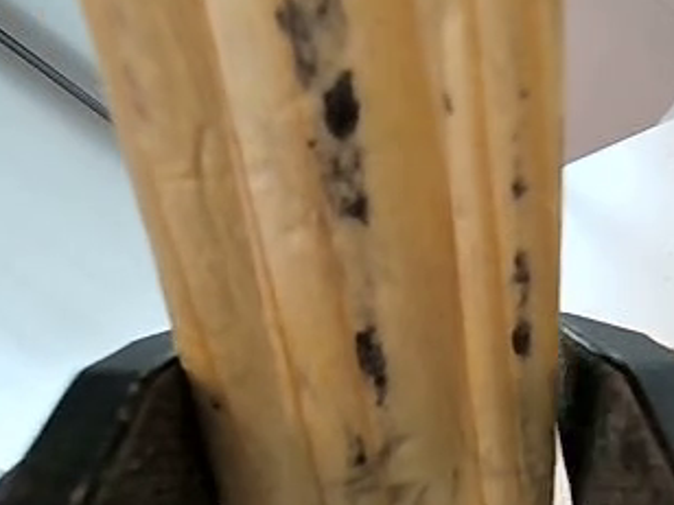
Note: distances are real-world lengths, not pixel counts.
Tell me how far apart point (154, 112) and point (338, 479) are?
41 millimetres

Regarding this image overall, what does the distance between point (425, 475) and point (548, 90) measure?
0.041m

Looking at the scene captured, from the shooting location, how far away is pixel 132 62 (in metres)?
0.065

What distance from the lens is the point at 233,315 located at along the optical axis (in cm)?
6.7

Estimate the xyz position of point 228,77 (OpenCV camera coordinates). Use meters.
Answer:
(-0.010, -0.016, 0.063)

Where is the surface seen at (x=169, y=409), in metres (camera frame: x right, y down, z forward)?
(-0.017, 0.016, 0.069)

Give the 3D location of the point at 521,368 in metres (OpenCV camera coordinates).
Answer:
(0.019, 0.012, 0.066)

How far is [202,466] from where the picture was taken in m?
0.074

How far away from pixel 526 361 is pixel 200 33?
0.146 feet

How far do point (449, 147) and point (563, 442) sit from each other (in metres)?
0.038

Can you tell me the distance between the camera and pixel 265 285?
66 millimetres

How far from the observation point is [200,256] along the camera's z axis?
0.066 m

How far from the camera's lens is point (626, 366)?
6.5 cm

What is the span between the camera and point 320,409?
0.222 feet

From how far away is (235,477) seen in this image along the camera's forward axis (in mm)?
73

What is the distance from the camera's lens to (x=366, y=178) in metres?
0.063

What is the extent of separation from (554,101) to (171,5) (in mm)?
36

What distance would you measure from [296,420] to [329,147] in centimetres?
2.8
